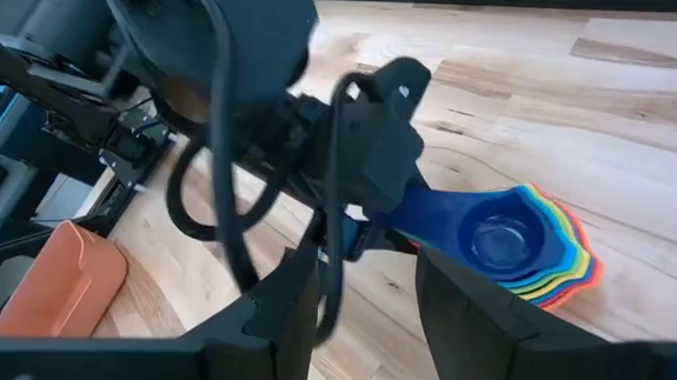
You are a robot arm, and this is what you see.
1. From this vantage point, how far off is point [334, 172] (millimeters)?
About 202 millimeters.
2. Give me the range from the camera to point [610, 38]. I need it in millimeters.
The depth is 327 millimeters.
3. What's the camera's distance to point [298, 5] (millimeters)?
Depth: 156 millimeters.
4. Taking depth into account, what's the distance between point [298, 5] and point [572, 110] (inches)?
I'd say 10.4 inches.
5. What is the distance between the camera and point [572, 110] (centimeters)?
It's 31.8 centimeters away.
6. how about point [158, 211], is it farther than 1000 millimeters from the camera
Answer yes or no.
No
